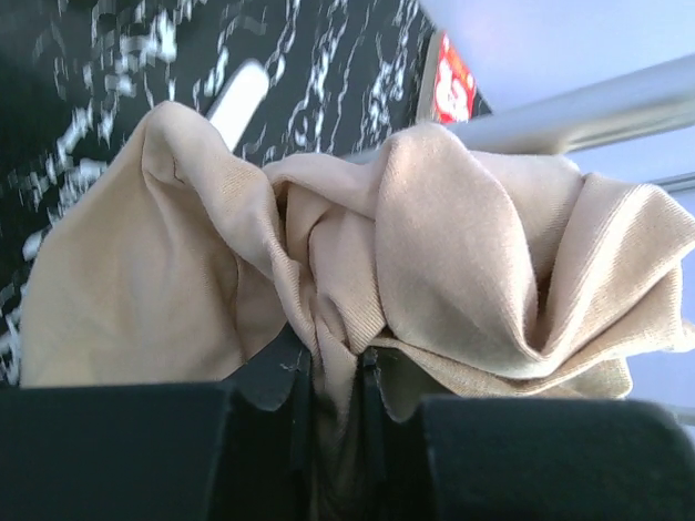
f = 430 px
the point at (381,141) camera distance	23.0in.
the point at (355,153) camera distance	21.2in.
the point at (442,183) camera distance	3.8in.
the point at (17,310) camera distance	10.7in.
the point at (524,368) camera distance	3.6in.
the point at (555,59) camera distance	29.6in.
